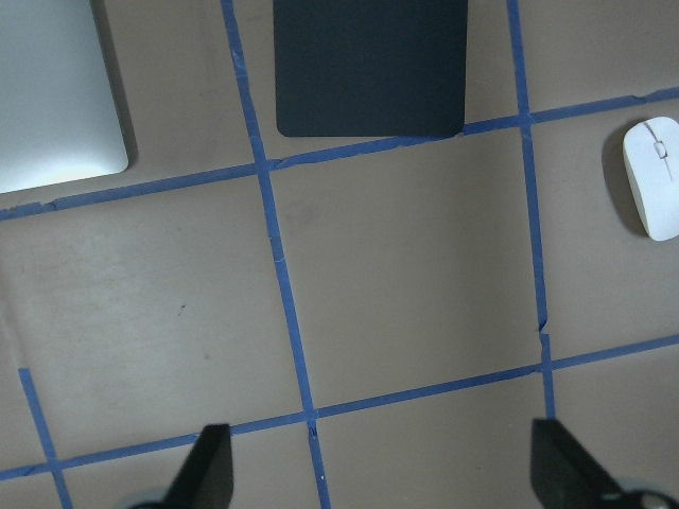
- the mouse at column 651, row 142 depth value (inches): 17.1
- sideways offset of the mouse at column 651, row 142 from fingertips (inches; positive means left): -10.4
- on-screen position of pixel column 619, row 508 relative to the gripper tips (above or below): below
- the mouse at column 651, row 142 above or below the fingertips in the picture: above
